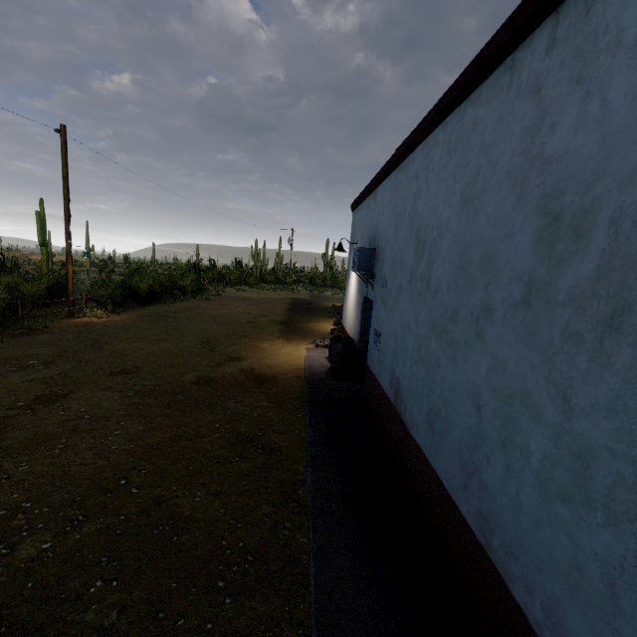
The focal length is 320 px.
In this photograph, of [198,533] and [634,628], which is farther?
[198,533]

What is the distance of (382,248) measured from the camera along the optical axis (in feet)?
21.7

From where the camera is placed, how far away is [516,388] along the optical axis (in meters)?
2.33

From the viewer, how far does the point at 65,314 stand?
14484 mm

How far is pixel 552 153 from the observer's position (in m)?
2.15

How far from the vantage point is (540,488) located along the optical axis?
6.68ft

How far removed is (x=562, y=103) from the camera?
2.10 metres

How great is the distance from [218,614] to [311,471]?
2034mm

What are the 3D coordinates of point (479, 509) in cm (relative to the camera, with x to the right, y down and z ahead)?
(134, 159, 266)

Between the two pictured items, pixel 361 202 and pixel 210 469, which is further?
pixel 361 202

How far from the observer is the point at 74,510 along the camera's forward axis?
3.54 metres

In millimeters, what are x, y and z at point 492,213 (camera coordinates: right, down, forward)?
(1530, -925, 2807)

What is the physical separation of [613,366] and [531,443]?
0.78m

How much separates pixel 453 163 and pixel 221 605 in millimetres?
4932

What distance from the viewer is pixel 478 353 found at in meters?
2.85

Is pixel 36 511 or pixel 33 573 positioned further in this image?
pixel 36 511

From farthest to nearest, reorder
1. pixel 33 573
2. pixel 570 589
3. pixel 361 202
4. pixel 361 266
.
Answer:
pixel 361 202 → pixel 361 266 → pixel 33 573 → pixel 570 589

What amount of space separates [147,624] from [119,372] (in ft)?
19.9

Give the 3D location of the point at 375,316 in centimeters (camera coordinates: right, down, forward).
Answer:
(121, -5, 675)

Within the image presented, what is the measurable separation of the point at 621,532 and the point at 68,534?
4511 mm

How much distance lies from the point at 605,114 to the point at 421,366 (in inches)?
115

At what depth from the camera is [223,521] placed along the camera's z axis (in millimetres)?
3592

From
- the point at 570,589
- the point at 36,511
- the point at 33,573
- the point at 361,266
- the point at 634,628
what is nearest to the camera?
the point at 634,628
